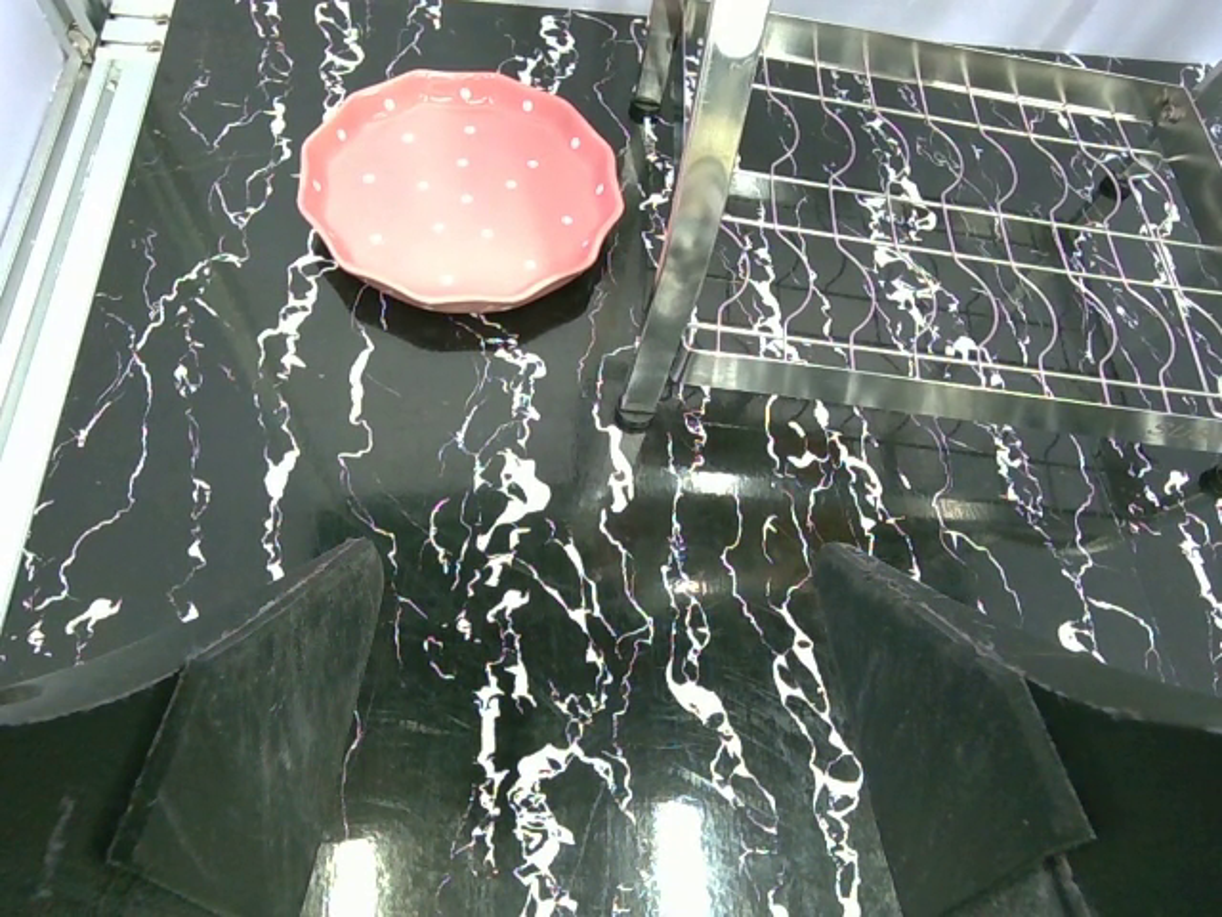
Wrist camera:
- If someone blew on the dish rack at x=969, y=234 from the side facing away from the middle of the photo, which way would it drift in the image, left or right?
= left
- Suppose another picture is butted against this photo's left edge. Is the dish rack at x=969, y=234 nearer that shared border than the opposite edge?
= no
